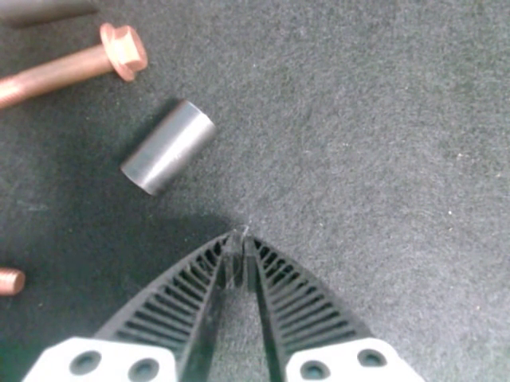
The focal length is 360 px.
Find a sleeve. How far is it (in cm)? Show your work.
Pixel: (169, 146)
Edge pixels: (134, 183), (202, 112)
Size in the image = sqrt((202 - 134)^2 + (183 - 112)^2) = 98 px
Physical size: about 3.4 cm
Distance = focal length * physical size / size in the image = 360 * 3.4 / 98 = 12.5 cm
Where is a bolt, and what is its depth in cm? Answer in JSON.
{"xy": [72, 67], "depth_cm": 13.6}
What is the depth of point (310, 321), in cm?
8.7
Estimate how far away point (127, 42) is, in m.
0.132
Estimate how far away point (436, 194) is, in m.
0.143
